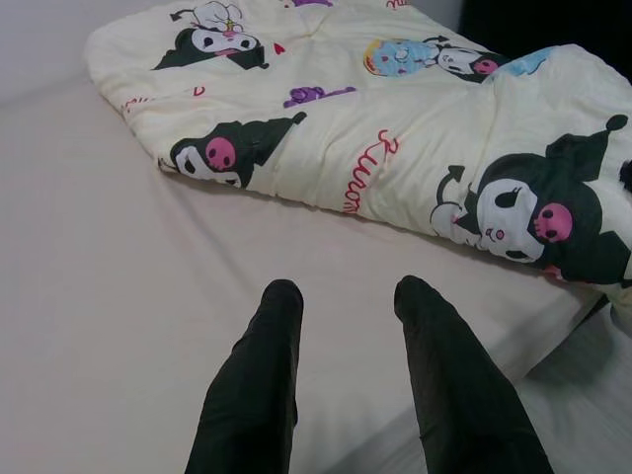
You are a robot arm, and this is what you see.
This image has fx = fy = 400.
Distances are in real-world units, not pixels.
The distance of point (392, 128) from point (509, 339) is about 26.7 cm.
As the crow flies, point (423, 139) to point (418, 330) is 40.7 cm.
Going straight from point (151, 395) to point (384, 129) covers 38.4 cm.
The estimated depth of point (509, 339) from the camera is 43.1 cm.
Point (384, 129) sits 47.3 cm from the camera.
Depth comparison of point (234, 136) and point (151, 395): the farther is point (234, 136).
